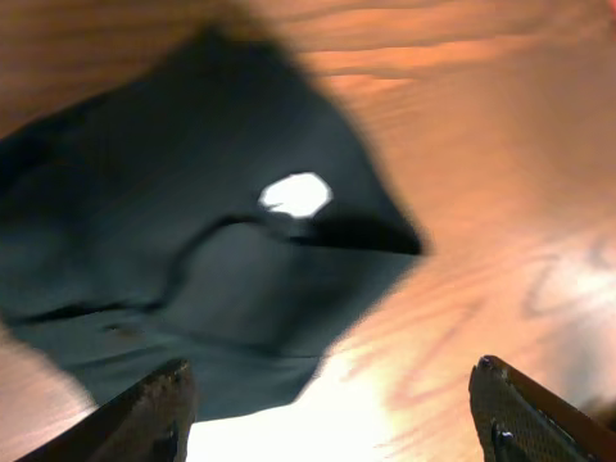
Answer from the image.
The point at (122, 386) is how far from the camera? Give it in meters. It's 0.242 metres away.
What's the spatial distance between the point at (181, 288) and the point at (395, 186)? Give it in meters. That's roughly 0.156 metres.
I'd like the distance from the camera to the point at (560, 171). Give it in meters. 0.348 metres, roughly.
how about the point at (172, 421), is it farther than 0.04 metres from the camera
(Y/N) Y.
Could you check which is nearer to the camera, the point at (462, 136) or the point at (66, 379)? I'd say the point at (66, 379).
